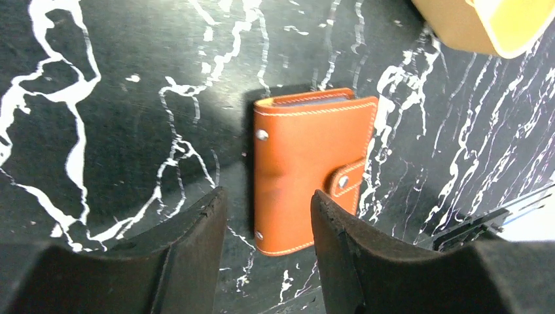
How far forward is the brown leather card holder at [313, 125], measured from the fingertips along where the gripper points, in cm?
3.1 cm
How far to the left or right of where the gripper is pointing is the brown leather card holder at [313, 125], in cm?
2.5 cm right
